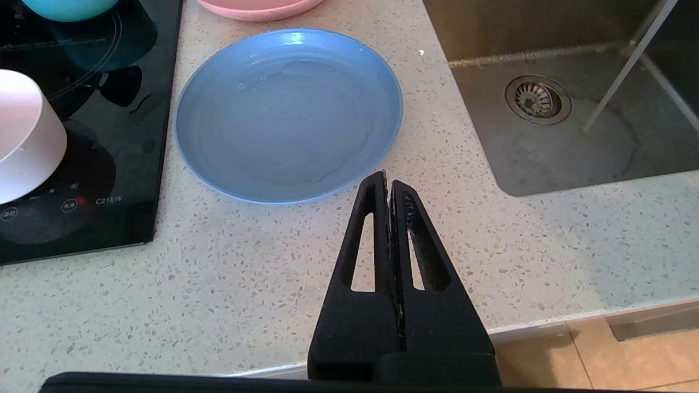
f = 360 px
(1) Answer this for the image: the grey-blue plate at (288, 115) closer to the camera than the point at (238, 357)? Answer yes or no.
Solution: no
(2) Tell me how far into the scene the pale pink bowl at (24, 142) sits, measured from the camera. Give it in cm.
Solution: approx. 29.0 cm
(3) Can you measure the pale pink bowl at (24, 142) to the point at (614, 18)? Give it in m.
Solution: approx. 0.911 m
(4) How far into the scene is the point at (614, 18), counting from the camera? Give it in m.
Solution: approx. 0.668 m
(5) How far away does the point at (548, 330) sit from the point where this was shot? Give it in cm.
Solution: approx. 26.8 cm
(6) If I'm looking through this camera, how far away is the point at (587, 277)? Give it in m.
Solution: approx. 0.276 m
